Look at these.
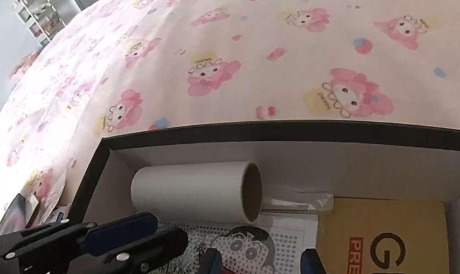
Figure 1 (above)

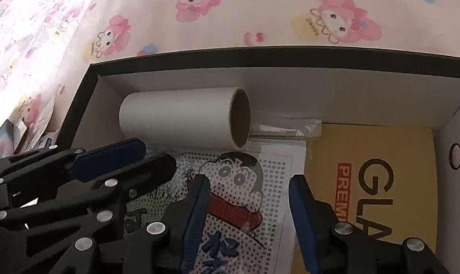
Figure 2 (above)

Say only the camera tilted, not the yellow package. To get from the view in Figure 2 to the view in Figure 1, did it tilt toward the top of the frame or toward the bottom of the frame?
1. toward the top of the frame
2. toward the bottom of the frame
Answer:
1.
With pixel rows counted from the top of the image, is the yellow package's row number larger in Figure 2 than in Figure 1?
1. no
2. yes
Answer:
1.
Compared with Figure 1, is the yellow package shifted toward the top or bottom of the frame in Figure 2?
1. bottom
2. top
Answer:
2.
